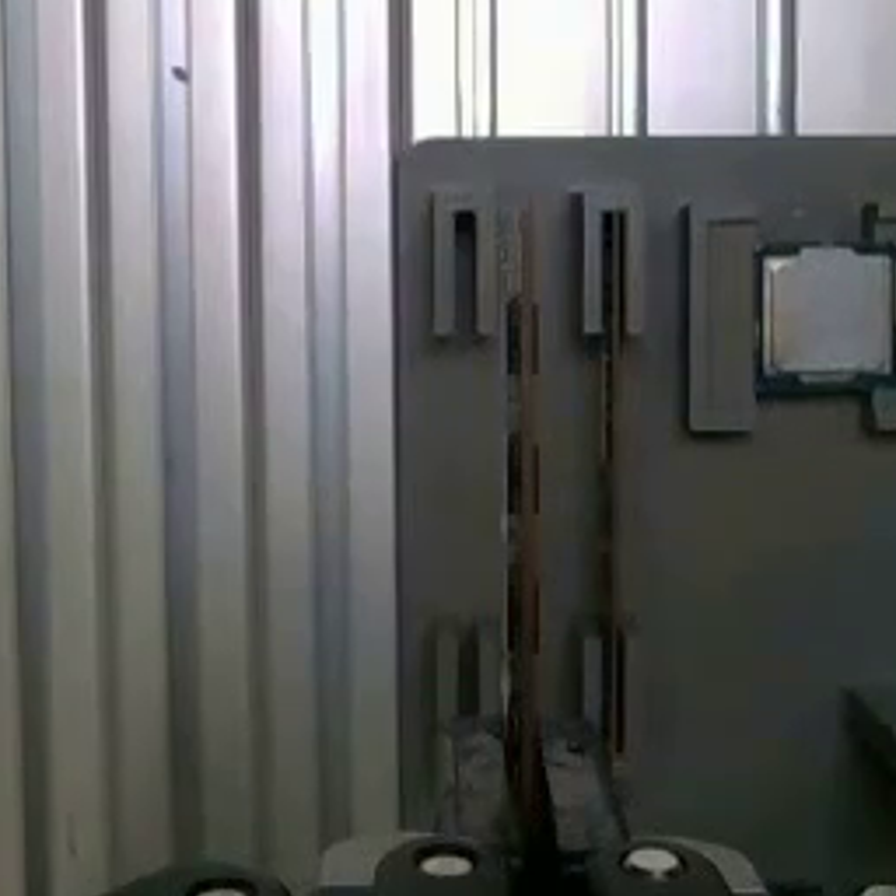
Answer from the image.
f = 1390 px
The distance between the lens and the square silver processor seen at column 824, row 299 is 344 millimeters.
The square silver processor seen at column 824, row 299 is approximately 34 millimeters in width.
